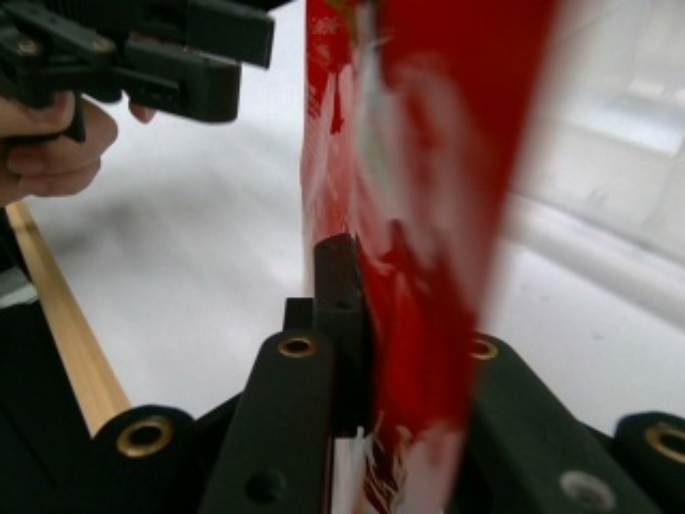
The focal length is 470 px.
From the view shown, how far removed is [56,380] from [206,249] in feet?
0.463

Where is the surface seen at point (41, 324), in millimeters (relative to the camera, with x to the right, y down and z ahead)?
(-217, 49, 323)

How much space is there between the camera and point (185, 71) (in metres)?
0.158

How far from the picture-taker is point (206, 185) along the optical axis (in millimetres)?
307

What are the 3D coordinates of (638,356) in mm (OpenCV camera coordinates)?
(113, 38, 182)

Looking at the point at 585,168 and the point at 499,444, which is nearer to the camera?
the point at 499,444

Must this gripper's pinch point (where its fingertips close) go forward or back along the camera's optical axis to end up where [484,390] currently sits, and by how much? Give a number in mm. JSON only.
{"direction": "back", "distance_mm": 49}

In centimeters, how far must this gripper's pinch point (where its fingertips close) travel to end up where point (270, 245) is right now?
15.1

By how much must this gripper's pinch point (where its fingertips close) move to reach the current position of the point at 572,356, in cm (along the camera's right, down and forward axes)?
(8.6, 3.3, 7.3)

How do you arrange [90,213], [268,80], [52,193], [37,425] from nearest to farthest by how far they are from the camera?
[52,193], [37,425], [90,213], [268,80]

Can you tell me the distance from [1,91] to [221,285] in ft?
0.411

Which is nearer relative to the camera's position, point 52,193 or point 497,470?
point 497,470

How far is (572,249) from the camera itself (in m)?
0.222

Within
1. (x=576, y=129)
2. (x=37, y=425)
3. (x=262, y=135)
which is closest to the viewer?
(x=576, y=129)

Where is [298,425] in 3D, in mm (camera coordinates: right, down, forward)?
(-5, 21, 57)

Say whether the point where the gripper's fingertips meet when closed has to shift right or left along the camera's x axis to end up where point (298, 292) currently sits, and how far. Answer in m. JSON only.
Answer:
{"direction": "left", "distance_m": 0.025}

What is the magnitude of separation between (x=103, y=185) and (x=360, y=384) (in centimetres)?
31.1

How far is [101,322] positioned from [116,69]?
0.135 metres

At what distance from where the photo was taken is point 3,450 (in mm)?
265

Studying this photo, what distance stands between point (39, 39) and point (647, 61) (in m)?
0.318

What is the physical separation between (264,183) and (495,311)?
0.165 meters

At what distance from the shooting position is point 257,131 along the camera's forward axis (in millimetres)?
347

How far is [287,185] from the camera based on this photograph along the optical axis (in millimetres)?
292

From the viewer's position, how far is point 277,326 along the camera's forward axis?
217 mm

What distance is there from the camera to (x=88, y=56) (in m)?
0.152

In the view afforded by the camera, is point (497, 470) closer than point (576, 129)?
Yes

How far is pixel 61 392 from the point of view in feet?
0.943
